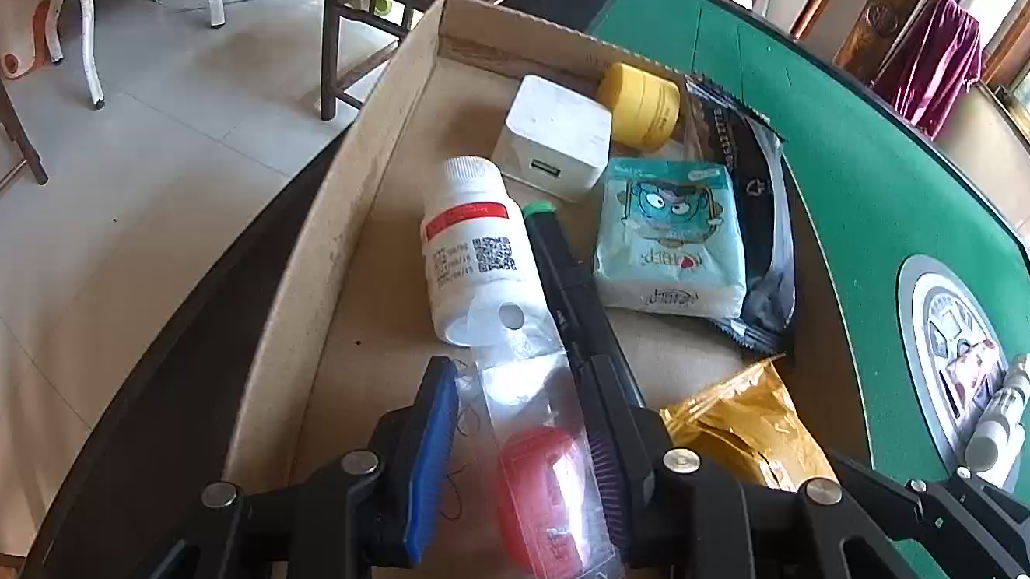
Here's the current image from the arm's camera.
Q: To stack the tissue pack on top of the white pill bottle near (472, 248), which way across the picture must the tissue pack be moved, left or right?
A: left
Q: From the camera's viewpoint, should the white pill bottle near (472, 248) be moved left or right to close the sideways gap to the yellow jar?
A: right
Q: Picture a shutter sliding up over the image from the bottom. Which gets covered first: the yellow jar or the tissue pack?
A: the tissue pack
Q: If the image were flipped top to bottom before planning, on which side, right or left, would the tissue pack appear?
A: right
